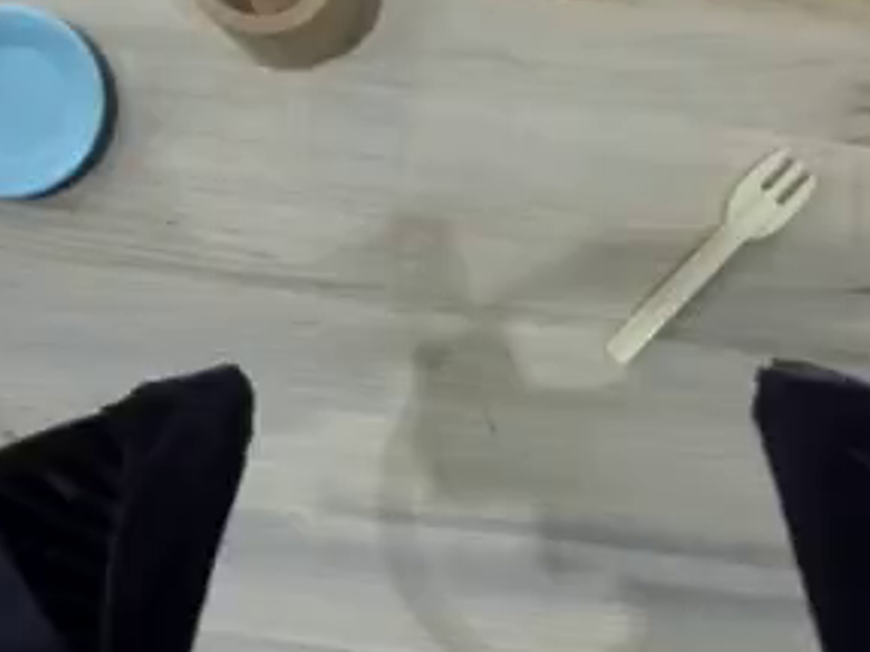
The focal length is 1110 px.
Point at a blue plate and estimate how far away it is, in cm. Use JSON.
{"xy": [7, 95], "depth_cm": 45.6}
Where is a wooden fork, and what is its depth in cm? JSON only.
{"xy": [774, 186], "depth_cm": 45.7}
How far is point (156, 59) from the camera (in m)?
0.460
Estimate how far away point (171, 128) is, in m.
0.461
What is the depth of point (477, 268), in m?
0.462
